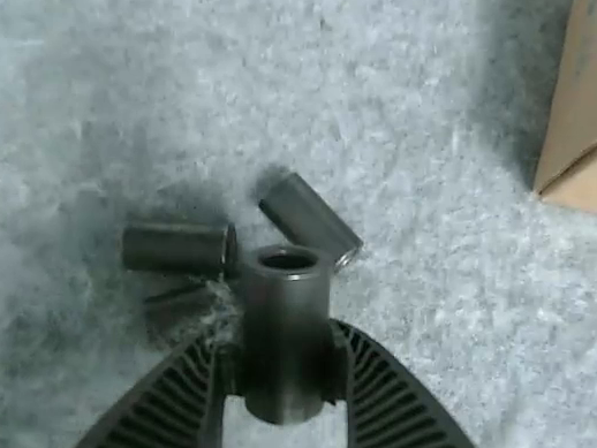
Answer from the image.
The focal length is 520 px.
- Depth reading at the surface at (346, 141)? [centimeters] Leave out the unit.
= 18.9
- I'm wondering how far the surface at (478, 347) is from the surface at (563, 272). [centimeters] Leave out the unit.
= 3.8
- What depth would a depth sensor at the camera report for the surface at (515, 168)? [centimeters] Leave out the unit.
= 18.1
- Depth reading at the surface at (563, 272)? [centimeters] Leave out the unit.
= 17.1
- What is the depth value of the surface at (478, 347)? [centimeters] Leave out the unit.
= 16.7
- Could you estimate how far the surface at (46, 273) is from the camera? [centimeters] Leave out the unit.
= 18.4
